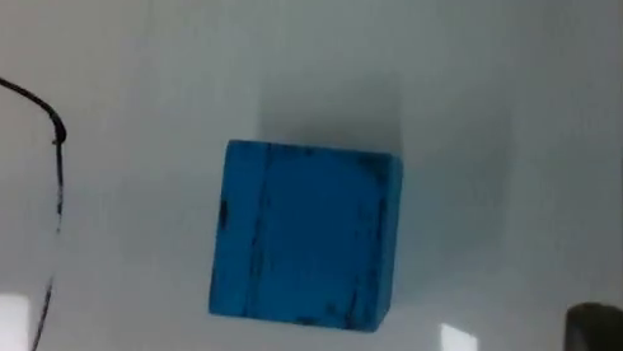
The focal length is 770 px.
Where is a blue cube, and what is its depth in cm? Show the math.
Pixel: (304, 233)
Endpoints: (297, 323), (316, 147)
Size in pixels = sqrt((316 - 297)^2 + (323 - 147)^2) = 177 px
Real size: about 5.0 cm
Distance = focal length * real size / size in pixels = 770 * 5.0 / 177 = 21.8 cm
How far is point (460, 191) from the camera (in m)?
0.265
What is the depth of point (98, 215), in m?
0.285
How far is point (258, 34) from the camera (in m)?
0.281
